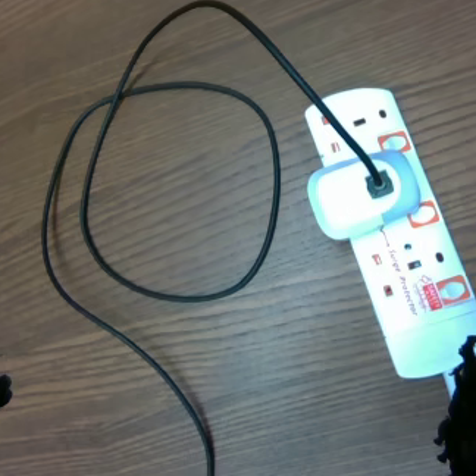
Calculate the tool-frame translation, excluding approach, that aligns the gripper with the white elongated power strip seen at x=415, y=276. right: 12.6 cm; down: 10.4 cm
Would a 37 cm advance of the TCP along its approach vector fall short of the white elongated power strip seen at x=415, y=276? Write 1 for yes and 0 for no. 0
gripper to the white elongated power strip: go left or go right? right
